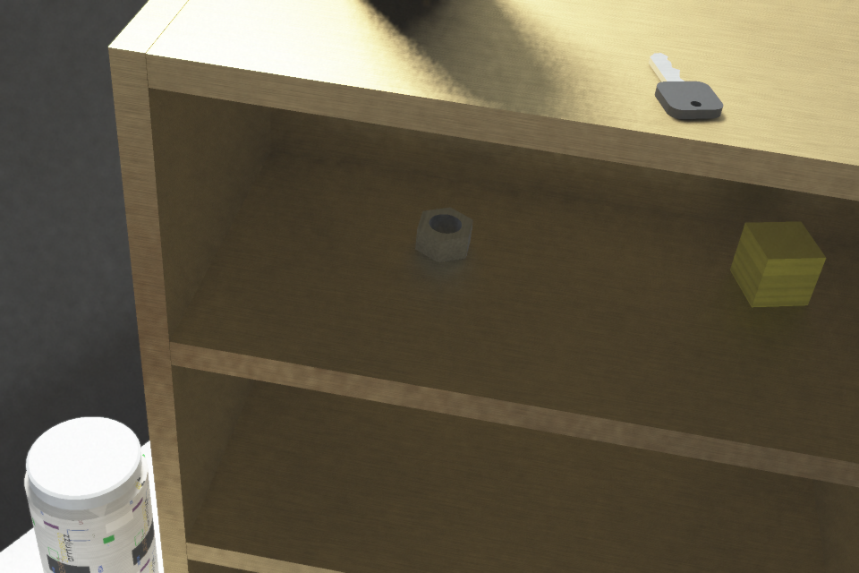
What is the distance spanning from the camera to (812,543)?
1.992 feet

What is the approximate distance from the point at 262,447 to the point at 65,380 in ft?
1.616

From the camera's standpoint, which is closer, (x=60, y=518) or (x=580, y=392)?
(x=580, y=392)

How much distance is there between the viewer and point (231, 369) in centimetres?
48.9

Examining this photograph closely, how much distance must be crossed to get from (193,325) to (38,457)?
1.162 ft

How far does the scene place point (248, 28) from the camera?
421 millimetres

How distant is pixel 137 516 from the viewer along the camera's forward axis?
805 mm

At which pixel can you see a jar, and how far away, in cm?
(91, 499), 76.6 cm

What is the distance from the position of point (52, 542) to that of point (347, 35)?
521 millimetres

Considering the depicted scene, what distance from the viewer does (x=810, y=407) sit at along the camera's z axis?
19.18 inches

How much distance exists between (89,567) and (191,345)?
39.3 cm

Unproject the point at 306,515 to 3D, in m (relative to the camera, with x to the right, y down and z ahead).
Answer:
(-0.066, 0.122, 0.592)

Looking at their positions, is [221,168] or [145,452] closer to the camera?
[221,168]

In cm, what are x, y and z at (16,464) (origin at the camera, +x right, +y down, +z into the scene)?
(-39.0, 16.8, 104.5)

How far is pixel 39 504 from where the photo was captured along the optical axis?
0.777 metres

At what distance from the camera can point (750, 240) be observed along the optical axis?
1.767 ft

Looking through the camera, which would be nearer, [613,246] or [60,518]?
[613,246]

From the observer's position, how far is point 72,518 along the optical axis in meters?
0.771
